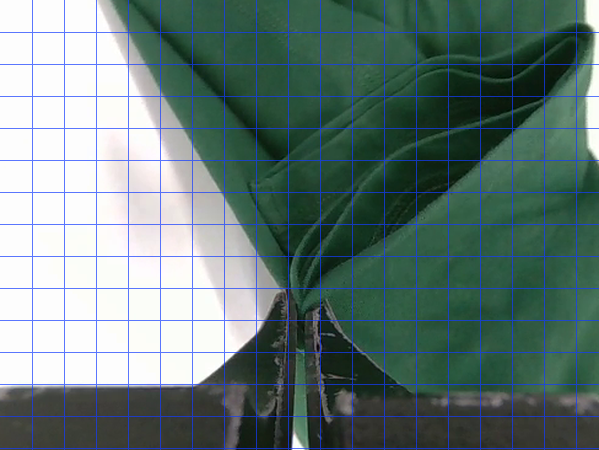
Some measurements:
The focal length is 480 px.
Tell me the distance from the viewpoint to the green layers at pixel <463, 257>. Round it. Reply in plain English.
From the lens, the green layers at pixel <463, 257> are about 0.18 m away.
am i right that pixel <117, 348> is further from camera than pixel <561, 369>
Yes
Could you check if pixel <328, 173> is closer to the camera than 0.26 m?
Yes
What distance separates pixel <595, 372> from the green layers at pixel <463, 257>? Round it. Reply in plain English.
The Euclidean distance from pixel <595, 372> to the green layers at pixel <463, 257> measures 0.07 m.
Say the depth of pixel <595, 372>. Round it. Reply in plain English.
In this image, the depth of pixel <595, 372> is roughly 0.18 m.
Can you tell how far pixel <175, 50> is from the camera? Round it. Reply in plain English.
The scene depth at pixel <175, 50> is 0.19 m.
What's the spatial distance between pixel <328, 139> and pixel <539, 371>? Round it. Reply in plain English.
A straight line from pixel <328, 139> to pixel <539, 371> would be 0.12 m long.
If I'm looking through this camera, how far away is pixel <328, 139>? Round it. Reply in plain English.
Judging by eye, pixel <328, 139> is 0.18 m from the camera.
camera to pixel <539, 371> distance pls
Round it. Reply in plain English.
Looking through the camera, pixel <539, 371> is about 0.18 m away.
